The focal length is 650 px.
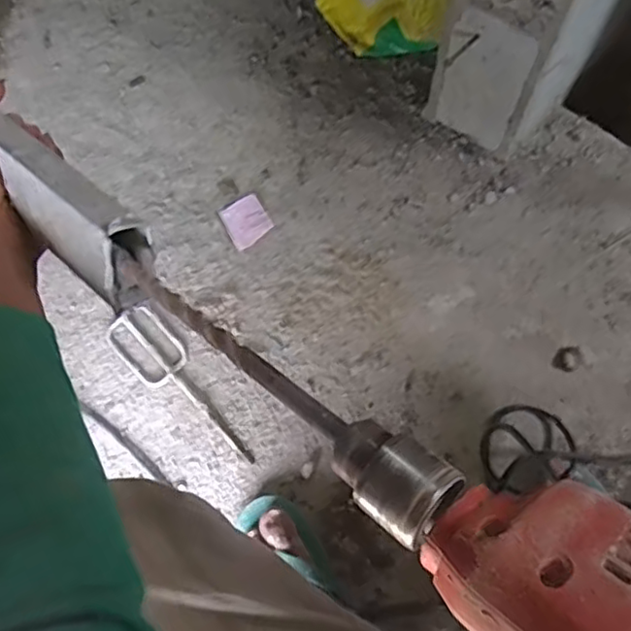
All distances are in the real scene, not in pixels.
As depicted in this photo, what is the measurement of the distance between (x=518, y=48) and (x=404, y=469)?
0.57 metres

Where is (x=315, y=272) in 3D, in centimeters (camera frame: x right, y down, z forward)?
(-0.1, -5.4, 80.0)

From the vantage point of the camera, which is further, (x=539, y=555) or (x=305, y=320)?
(x=305, y=320)

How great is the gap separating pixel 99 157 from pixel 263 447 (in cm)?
45.3

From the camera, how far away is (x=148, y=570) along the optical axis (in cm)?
35.0

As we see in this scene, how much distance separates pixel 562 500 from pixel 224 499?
55.5 centimetres

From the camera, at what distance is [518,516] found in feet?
0.69

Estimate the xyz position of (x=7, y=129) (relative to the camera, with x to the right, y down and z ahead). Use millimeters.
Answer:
(-190, -114, 398)

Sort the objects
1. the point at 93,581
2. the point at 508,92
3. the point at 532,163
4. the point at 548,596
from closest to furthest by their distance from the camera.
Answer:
the point at 548,596 < the point at 93,581 < the point at 508,92 < the point at 532,163

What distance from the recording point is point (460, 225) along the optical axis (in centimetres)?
80.9

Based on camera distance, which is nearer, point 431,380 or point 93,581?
point 93,581

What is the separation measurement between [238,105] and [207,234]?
0.653 ft

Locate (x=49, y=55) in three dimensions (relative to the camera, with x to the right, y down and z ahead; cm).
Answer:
(-38.2, -37.4, 92.9)

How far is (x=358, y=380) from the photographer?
30.00 inches

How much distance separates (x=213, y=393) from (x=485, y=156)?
457mm

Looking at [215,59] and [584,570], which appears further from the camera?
[215,59]

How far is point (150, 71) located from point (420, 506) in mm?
848

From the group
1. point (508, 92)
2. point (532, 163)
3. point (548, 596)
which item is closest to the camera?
point (548, 596)

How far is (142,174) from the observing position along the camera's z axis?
860mm

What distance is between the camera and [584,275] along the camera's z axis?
0.78 m

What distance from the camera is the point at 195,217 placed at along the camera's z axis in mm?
838

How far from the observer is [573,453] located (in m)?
0.68

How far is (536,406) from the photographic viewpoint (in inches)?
29.31
